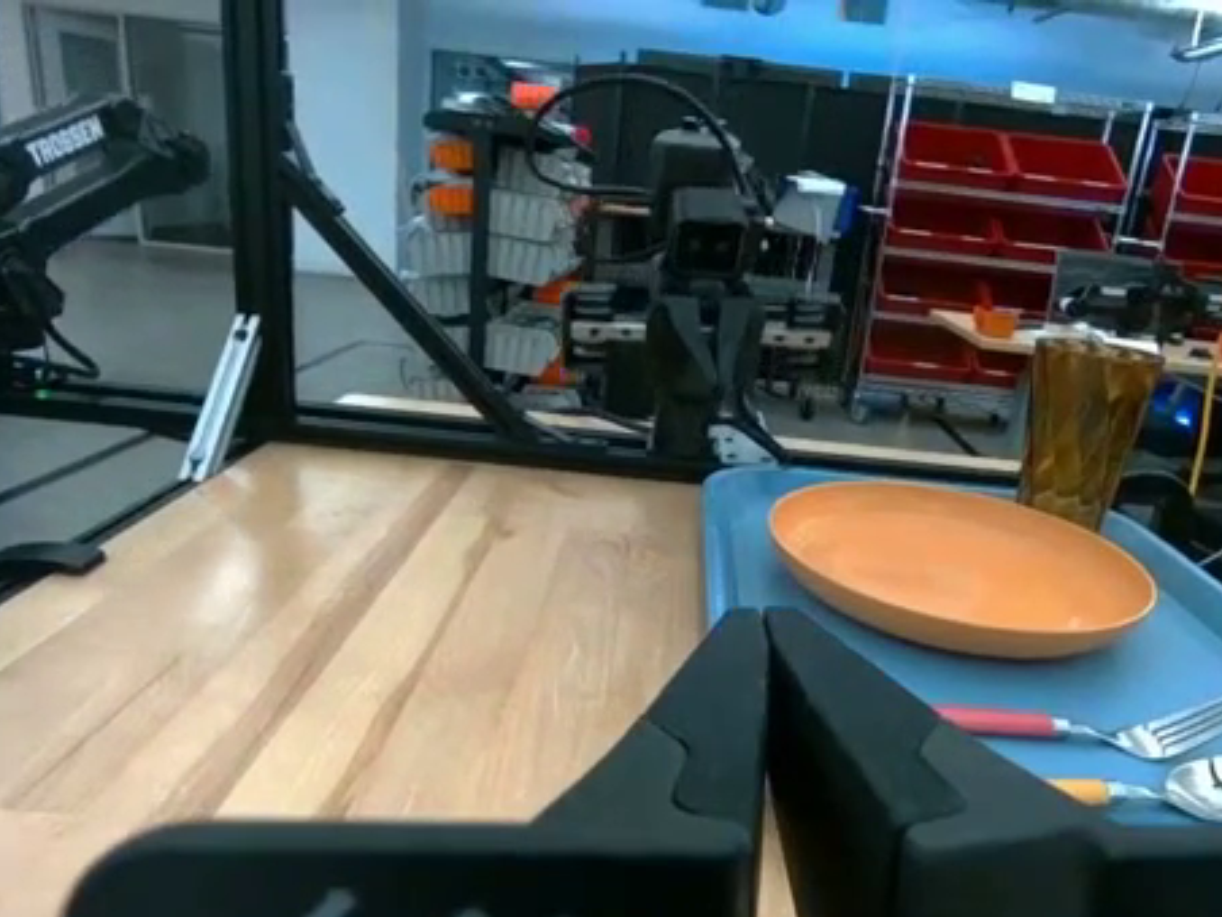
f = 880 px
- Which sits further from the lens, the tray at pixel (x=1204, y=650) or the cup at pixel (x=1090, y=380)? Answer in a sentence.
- As for the cup at pixel (x=1090, y=380) and the tray at pixel (x=1204, y=650), the farther away is the cup.
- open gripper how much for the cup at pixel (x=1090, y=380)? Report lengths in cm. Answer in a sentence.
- Side to side, the width of the cup at pixel (x=1090, y=380) is about 7.3 centimeters.
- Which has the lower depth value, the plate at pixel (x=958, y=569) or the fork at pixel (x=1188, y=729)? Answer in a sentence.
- Between the plate at pixel (x=958, y=569) and the fork at pixel (x=1188, y=729), the one more in the foreground is the fork.
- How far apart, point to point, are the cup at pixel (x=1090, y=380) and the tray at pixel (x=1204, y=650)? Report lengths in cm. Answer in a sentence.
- The distance separating the cup at pixel (x=1090, y=380) and the tray at pixel (x=1204, y=650) is roughly 19.9 centimeters.
